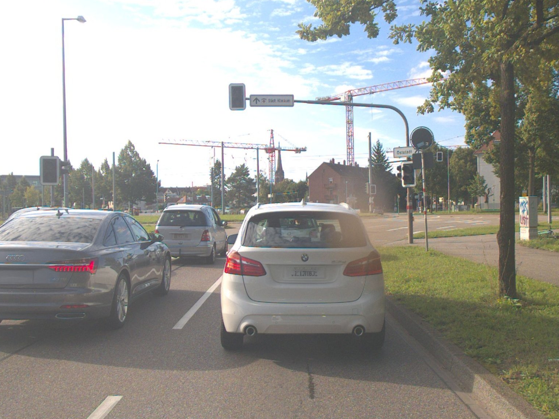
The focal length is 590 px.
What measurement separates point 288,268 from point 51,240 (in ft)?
8.95

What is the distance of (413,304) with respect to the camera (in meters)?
8.10

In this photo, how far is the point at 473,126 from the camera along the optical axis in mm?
32276

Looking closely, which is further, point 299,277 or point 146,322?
point 146,322

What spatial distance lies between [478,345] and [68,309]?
4403 mm

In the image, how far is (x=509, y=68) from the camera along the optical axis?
8.06 m

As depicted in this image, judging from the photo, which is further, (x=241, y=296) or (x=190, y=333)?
(x=190, y=333)

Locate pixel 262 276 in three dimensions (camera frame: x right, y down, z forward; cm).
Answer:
(-17, 63, 585)

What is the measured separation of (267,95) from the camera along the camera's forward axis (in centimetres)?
2362

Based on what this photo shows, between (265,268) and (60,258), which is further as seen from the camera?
(60,258)

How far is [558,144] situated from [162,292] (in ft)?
82.6

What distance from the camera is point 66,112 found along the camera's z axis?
27080 mm

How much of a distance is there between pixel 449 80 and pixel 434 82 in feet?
1.95

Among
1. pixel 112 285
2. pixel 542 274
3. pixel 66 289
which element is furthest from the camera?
pixel 542 274

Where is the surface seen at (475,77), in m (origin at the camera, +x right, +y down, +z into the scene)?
(3.11, -1.99, 9.25)

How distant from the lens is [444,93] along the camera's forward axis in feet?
31.6

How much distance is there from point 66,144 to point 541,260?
20812 millimetres

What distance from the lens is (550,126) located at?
95.7ft

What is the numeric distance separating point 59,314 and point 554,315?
577cm

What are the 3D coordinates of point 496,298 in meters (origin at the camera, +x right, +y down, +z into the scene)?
(2.99, 1.16, 8.07)

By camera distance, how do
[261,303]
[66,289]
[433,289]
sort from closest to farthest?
[261,303] → [66,289] → [433,289]

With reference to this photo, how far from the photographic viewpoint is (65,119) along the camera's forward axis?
2683 cm

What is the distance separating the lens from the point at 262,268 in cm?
593
